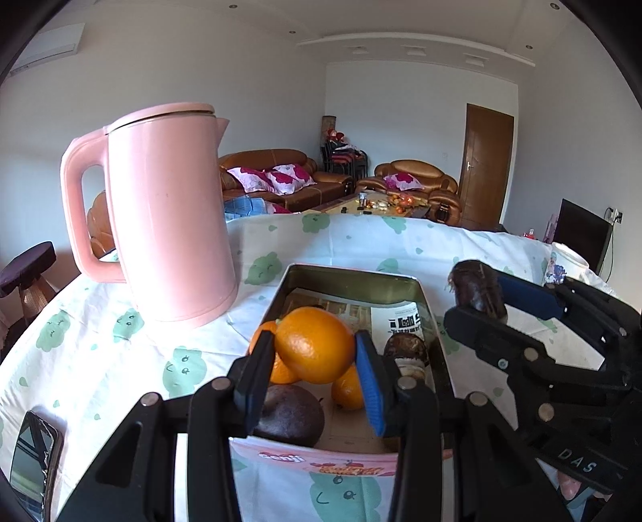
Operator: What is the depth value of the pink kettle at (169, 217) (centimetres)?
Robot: 19.2
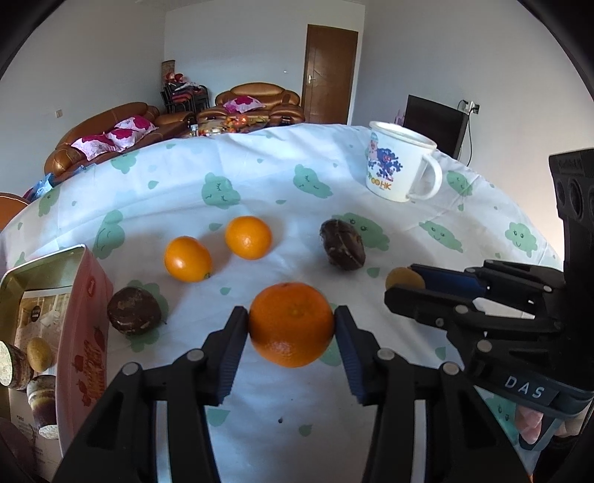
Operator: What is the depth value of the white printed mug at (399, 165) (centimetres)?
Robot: 25.0
